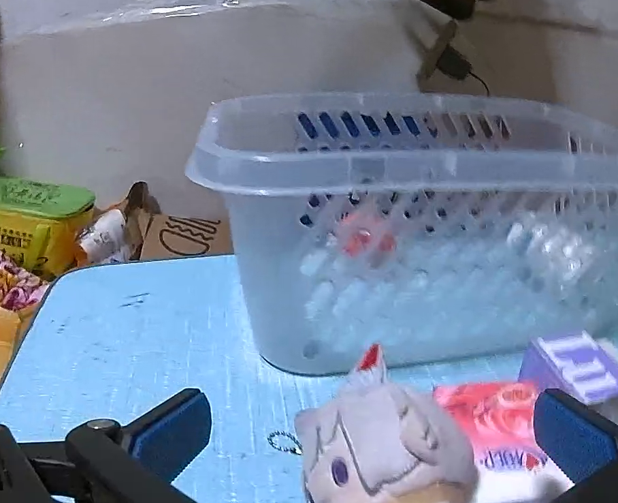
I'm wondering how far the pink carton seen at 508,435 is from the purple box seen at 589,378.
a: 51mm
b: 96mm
a
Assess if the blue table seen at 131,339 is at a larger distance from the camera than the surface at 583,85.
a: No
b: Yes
a
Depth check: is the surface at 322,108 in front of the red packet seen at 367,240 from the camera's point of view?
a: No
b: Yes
a
